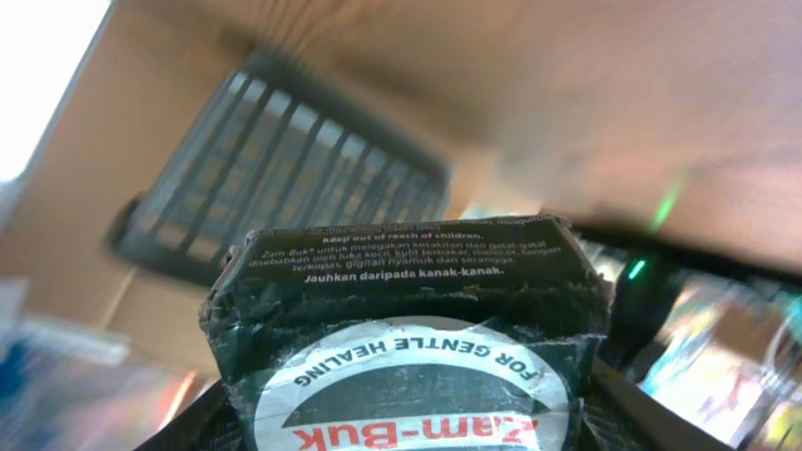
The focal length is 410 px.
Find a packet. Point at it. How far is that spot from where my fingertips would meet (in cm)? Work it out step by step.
Where the fingertips would meet: pixel (396, 373), depth ≈ 9.5 cm
Packet: pixel (405, 333), depth ≈ 6.7 cm
Ahead = object depth - fingertip depth = 6.7 - 9.5 = -2.8 cm
Right of the fingertips ≈ 0.1 cm
Down from the fingertips ≈ -1.7 cm
Straight-line distance = √(ahead² + right² + down²) = √((-2.8)² + 0.1² + (-1.7)²) = 3.3 cm
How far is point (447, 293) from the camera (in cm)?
6.6
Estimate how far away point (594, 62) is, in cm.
19.9
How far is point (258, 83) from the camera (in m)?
0.460
